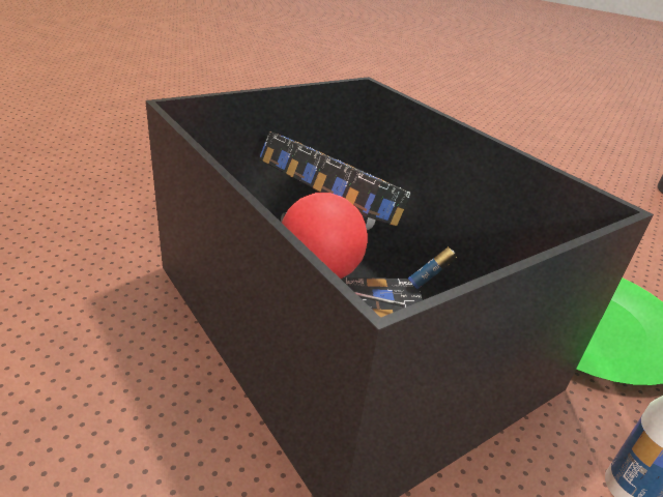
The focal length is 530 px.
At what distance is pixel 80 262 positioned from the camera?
675 millimetres

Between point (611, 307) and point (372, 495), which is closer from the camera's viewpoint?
point (372, 495)

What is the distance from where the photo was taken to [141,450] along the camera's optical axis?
0.464m

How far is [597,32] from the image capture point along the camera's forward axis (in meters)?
2.459

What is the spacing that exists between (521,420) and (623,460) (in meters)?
0.096

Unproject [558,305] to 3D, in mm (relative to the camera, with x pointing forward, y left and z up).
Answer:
(434, -186, -47)

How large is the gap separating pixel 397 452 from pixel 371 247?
393 mm

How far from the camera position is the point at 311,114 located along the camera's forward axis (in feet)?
2.235

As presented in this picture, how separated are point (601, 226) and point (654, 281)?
0.364m

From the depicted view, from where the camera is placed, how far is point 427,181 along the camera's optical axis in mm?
659

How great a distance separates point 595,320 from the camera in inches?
19.94

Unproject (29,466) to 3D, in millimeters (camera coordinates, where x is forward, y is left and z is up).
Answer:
(442, 252, -182)

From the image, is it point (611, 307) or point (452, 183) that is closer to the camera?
point (452, 183)

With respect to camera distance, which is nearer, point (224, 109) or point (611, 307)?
point (224, 109)

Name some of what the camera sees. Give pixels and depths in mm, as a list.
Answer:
- battery (432, 267): 513 mm
- box (336, 178): 519 mm

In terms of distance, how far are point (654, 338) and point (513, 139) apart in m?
0.650

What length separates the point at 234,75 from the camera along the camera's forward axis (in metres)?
1.392

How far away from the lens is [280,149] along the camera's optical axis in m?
0.592
